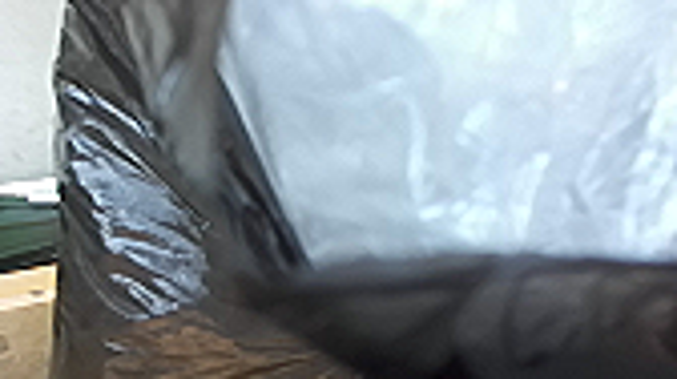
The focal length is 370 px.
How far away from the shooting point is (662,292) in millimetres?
142
